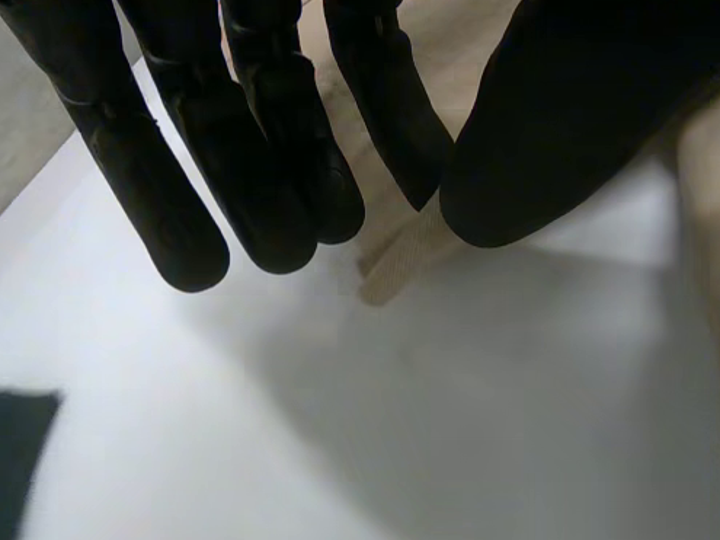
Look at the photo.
<question>camera to the spot at column 232, row 345 distance pls
Reply in plain English.</question>
<answer>Maybe 18.5 cm.</answer>
<question>Need depth of the spot at column 63, row 339 from the camera. Reply in plain English.</question>
<answer>Maybe 25.9 cm.</answer>
<question>At what distance from the camera does the spot at column 40, row 264 appear? Reply in plain English.</question>
<answer>About 34.4 cm.</answer>
<question>which of the spot at column 634, row 297 and the spot at column 66, row 510 does the camera see from farther away
Reply in plain English.</question>
<answer>The spot at column 66, row 510 is farther.</answer>
<question>Which is at less depth: the spot at column 31, row 313 or the spot at column 642, row 255? Reply in plain English.</question>
<answer>Going with the spot at column 642, row 255.</answer>
<question>What is the distance between the spot at column 40, row 264 and the spot at column 232, row 345, measured point to point? Reply in plain English.</question>
<answer>I get 22.4 cm.</answer>
<question>If you stretched a string from the spot at column 634, row 297 straight to the spot at column 31, row 313, how long would it be? Reply in plain English.</question>
<answer>About 29.9 cm, straight-line.</answer>
<question>Could you tell me how far apart the spot at column 66, row 510 and the spot at column 642, row 255 really are? Reply in plain English.</question>
<answer>Straight line: 18.6 cm.</answer>
